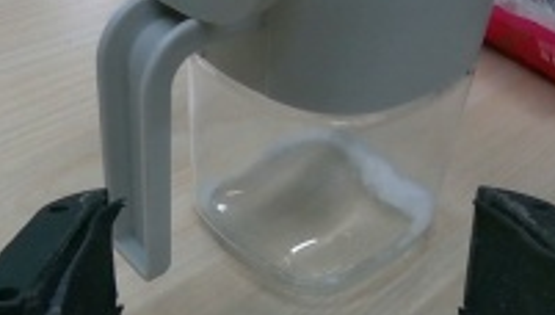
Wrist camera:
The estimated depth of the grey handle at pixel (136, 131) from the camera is 137 millimeters.
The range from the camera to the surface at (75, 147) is 246 millimeters.
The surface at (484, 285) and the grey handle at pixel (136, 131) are 82 millimeters apart.
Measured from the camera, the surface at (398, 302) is 188 millimeters away.
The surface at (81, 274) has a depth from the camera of 82 millimeters.
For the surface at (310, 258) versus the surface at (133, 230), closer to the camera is the surface at (133, 230).
